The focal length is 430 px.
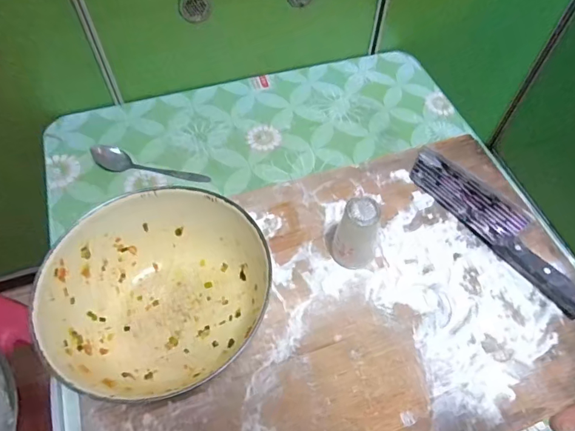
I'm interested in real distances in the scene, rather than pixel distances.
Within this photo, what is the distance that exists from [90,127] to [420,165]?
0.47m

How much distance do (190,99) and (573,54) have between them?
2.693 feet

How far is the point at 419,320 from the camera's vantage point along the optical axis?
18.15 inches

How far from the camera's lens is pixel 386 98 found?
0.68m

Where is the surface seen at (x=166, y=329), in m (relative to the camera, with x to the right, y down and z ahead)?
(-0.126, 0.119, 0.457)

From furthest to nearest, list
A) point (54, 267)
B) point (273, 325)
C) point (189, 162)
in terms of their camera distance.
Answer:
point (189, 162) > point (273, 325) > point (54, 267)

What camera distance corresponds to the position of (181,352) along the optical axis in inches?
17.41

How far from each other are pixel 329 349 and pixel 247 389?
0.299 feet

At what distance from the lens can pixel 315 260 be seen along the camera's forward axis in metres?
0.50

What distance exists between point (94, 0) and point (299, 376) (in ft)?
2.32

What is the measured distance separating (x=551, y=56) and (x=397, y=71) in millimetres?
474

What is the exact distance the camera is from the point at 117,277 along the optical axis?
1.557 feet

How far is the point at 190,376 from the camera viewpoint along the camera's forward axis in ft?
1.37

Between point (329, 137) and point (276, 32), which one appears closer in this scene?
point (329, 137)

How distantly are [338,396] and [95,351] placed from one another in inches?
9.37

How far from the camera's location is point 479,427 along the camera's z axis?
0.40m

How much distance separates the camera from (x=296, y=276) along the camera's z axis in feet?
1.61

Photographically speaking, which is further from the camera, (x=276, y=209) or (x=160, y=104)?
(x=160, y=104)

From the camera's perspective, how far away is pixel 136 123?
25.39 inches

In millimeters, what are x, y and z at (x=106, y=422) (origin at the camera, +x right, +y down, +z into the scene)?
(-167, 191, 409)

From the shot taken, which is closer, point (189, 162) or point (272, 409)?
point (272, 409)

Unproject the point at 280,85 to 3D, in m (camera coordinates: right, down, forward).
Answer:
(-0.010, -0.210, 0.696)

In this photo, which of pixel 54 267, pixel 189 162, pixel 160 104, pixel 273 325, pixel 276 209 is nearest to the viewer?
pixel 54 267
